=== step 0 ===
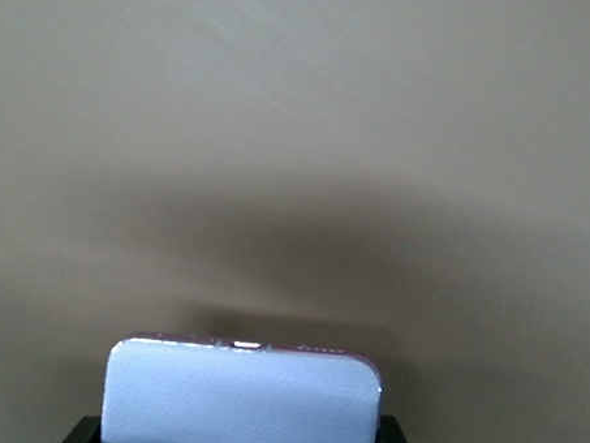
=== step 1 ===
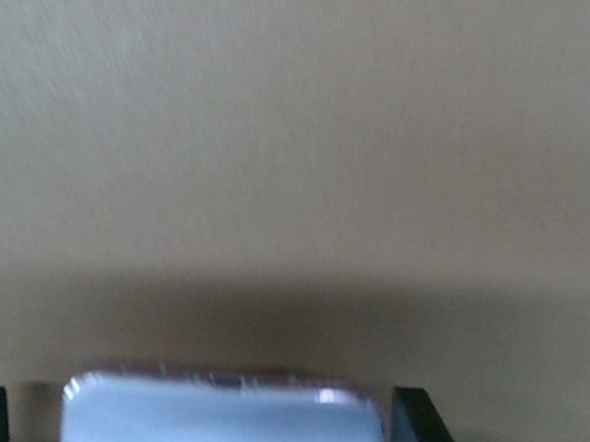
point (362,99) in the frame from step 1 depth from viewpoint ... 16.6 cm
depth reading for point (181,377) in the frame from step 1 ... 14.4 cm
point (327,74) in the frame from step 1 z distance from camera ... 16.5 cm
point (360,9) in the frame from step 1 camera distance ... 16.4 cm
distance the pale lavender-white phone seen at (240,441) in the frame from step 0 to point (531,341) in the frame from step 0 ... 13.2 cm
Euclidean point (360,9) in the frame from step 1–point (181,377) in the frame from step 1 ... 10.0 cm
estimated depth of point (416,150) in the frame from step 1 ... 16.9 cm
